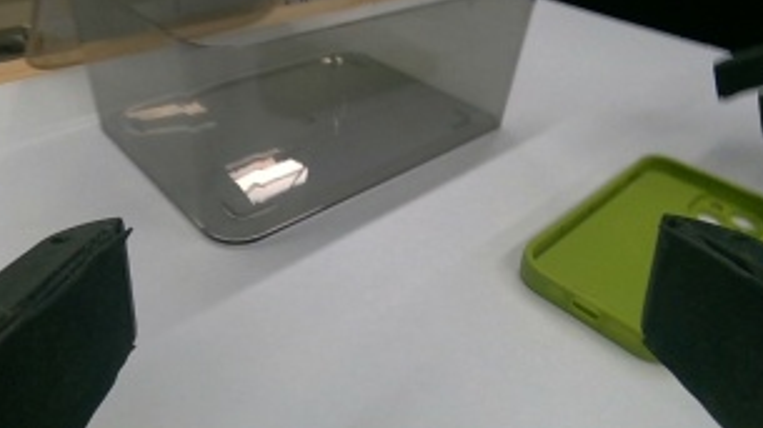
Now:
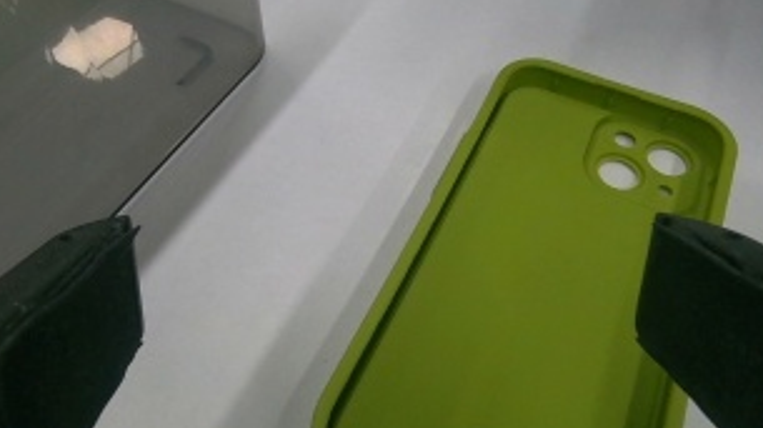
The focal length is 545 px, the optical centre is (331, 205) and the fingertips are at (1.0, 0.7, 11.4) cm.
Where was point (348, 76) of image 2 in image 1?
[548, 146]
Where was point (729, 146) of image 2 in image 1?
out of view
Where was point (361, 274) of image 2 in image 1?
[543, 224]
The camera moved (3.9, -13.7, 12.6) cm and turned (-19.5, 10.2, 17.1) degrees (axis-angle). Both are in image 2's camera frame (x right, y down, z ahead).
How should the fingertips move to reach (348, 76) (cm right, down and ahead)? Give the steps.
Match in image 1: (548, 146)
Lens distortion: small
With the camera's turn undone = (548, 146) rotated by (19.5, -10.2, -17.1) degrees = (404, -100)
Disparity in y = -100 - 76 = -176 px
Pixels from centre = -100 - 205 = -305 px
Depth = (focal length * move down - pixels from centre * move ahead) / disparity = (545 * (-13.7) - (-305) * 12.6) / (-176) = (-7466.5 - (-3843)) / (-176) = -3623.5 / (-176) = 20.6 cm
Right of the camera = (x - centre x) * depth / focal length = (348 - 331) * 20.6 / 545 = 0.6 cm
Down from the camera = (y - centre y) * depth / focal length = (76 - 205) * 20.6 / 545 = -4.9 cm
From the fingertips = (right, down, depth) - fingertips = (0.6, -4.9, 20.6) - (1.0, 0.7, 11.4) = (-0.4, -5.6, 9.2) cm
Between the fingers? no
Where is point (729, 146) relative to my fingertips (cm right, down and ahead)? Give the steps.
Match in image 1: out of view, so can't triangulate
Depth by eye ~ 16.6 cm
Right of the camera ~ 12.3 cm
Down from the camera ~ -1.8 cm
From the fingertips = (right, down, depth) - fingertips = (12.3, -1.8, 16.6) - (1.0, 0.7, 11.4) = (11.3, -2.5, 5.2) cm
Between the fingers? no
